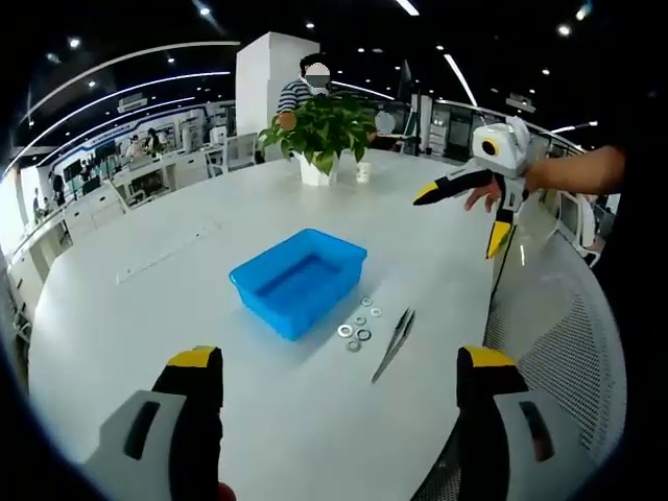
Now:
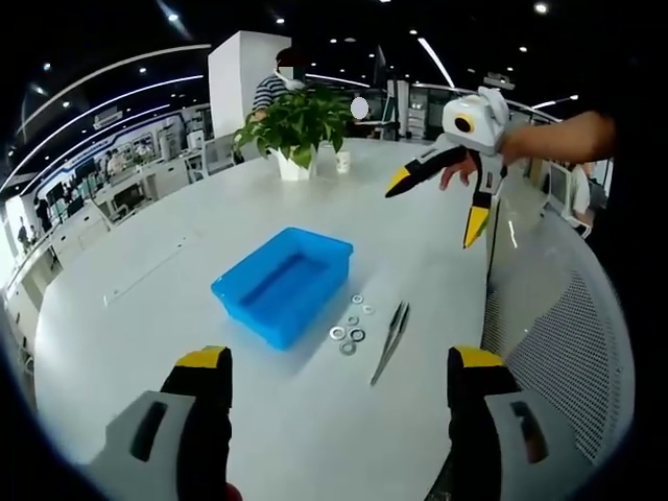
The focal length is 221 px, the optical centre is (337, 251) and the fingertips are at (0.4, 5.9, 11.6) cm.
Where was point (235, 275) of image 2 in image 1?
[251, 267]
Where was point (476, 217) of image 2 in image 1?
[499, 231]
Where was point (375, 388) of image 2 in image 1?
[376, 386]
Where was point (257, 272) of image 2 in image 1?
[273, 267]
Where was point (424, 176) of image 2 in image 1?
[451, 193]
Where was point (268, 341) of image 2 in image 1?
[278, 332]
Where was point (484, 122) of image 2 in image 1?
[508, 147]
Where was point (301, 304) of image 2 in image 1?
[313, 300]
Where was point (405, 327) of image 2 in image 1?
[409, 331]
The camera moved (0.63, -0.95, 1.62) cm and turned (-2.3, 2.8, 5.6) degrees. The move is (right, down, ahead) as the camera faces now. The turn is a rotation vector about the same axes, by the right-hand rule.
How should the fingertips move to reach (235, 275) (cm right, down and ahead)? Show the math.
In image 1: (251, 267)
Lens distortion: small
With the camera's turn undone = (251, 267) rotated by (2.3, -2.8, -5.6) degrees = (240, 267)
Parallax in y = 267 − 275 = -8 px, too small to triangulate
Depth ≈ 27.6 cm
Right of the camera ≈ -13.9 cm
Down from the camera ≈ 3.2 cm
Offset = (right, down, depth) − fingertips = (-13.9, 3.2, 27.6) − (0.4, 5.9, 11.6) = (-14.3, -2.7, 16.0) cm
If I closed now, would that point be between the fingertips? no
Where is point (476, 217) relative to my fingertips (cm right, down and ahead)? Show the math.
In image 1: (499, 231)
Lens distortion: too large to triangulate
Depth ≈ 22.5 cm
Right of the camera ≈ 16.6 cm
Down from the camera ≈ -4.0 cm
Offset = (right, down, depth) − fingertips = (16.6, -4.0, 22.5) − (0.4, 5.9, 11.6) = (16.2, -9.9, 10.9) cm
If I closed now, would that point be between the fingertips? no
